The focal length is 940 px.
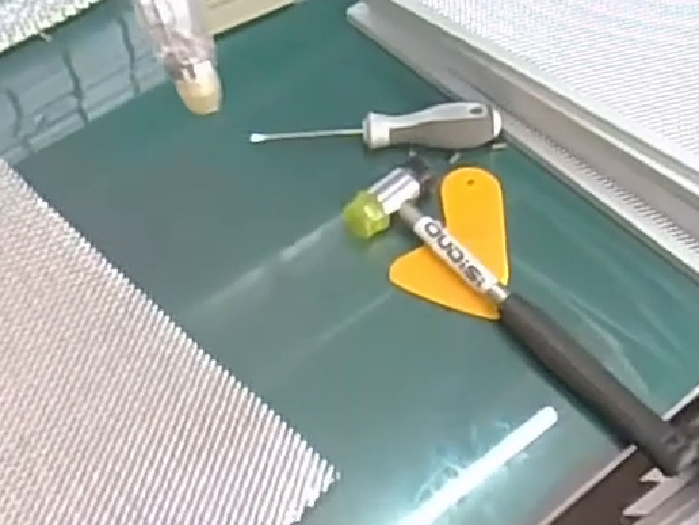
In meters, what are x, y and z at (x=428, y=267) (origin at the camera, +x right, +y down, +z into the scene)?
(0.048, 0.003, 0.562)

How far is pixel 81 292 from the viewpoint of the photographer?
0.557 meters

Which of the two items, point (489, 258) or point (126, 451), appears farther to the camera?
point (489, 258)

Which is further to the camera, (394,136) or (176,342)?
(394,136)

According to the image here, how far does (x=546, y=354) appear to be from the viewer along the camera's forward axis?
0.528 meters

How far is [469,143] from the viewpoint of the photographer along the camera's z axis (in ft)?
1.966

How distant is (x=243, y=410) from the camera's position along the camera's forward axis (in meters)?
0.513

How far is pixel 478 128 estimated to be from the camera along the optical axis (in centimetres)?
59.8

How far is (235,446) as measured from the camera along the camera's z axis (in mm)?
506

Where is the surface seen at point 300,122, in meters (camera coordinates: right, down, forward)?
(-0.062, -0.178, 1.217)

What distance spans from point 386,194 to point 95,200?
2.181 feet

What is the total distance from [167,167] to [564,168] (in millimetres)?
666

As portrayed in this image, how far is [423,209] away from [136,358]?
0.198 meters

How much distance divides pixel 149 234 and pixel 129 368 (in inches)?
26.54

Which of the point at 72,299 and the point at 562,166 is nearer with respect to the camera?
the point at 72,299

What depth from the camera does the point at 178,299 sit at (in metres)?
1.256

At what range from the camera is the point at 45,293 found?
55.9 centimetres

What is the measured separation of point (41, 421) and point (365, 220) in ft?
0.700

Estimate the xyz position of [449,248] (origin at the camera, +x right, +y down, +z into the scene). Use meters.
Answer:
(0.059, -0.008, 0.554)

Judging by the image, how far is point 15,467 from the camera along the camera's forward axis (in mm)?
511

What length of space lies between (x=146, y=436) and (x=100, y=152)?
2.243 feet
